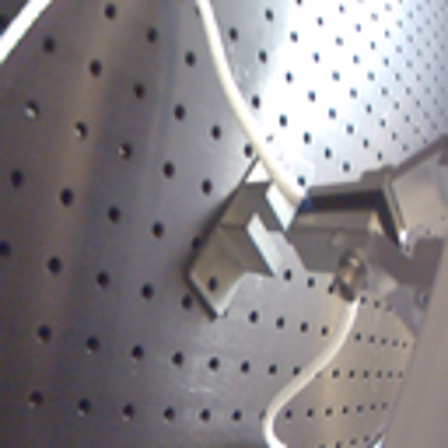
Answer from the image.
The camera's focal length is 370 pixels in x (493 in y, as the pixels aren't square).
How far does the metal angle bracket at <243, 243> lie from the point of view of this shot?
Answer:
About 19.9 cm
